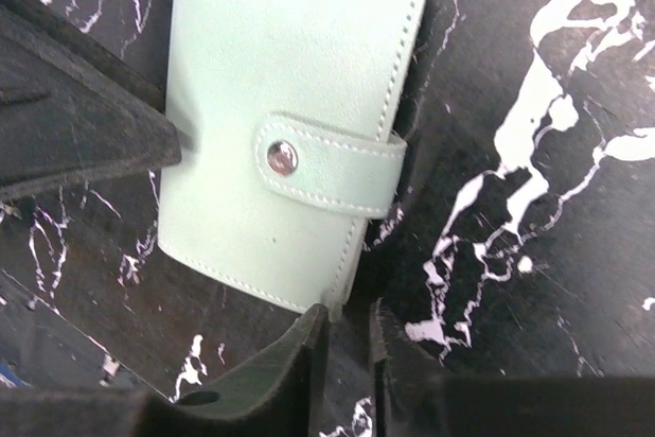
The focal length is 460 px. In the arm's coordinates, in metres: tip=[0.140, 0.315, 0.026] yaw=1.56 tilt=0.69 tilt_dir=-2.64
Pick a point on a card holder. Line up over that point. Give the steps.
Card holder: pixel (286, 74)
Spot straight below the gripper: (355, 305)
Error right in the picture ≈ -0.013 m
Error up in the picture ≈ 0.072 m
Picture right, in the arm's axes = (cos(yaw), sin(yaw)) = (cos(1.56), sin(1.56)) = (0.011, 1.000)
Picture up, in the arm's axes = (-sin(yaw), cos(yaw)) = (-1.000, 0.011)
Move = error right × picture right + error up × picture up = -0.013 × (0.011, 1.000) + 0.072 × (-1.000, 0.011) = (-0.072, -0.012) m
Goal = tip + move = (0.140, 0.315) + (-0.072, -0.012) = (0.068, 0.303) m
Length of the move = √((-0.072)² + (-0.012)²) = 0.073 m
Lined up before moving (within 0.02 m)? 0.073 ≥ 0.02, so no
